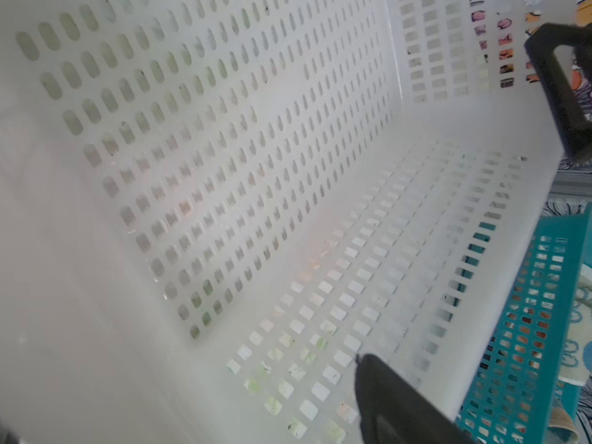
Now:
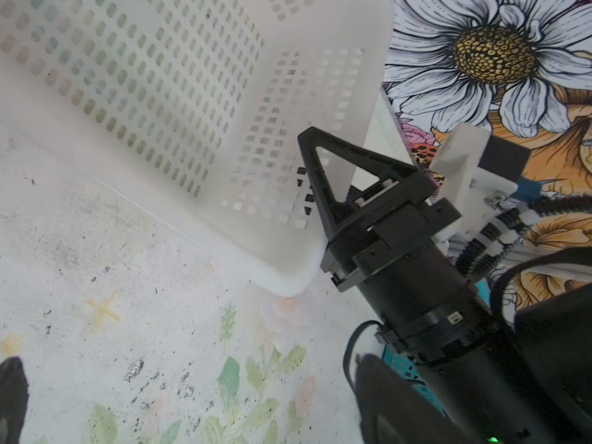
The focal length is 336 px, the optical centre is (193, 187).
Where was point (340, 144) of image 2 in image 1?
moved
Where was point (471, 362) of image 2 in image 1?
moved
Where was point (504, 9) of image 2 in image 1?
out of view
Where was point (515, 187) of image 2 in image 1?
moved
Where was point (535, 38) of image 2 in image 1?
out of view
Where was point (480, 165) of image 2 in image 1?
moved
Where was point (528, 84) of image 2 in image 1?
out of view
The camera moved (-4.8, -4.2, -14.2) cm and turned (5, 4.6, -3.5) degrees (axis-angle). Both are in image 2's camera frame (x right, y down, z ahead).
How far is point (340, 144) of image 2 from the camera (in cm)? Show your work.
Same point in image 1: it moved, so can't triangulate
Depth ≈ 23.8 cm
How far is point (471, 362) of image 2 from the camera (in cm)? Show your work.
Same point in image 1: it moved, so can't triangulate
Depth ≈ 18.7 cm
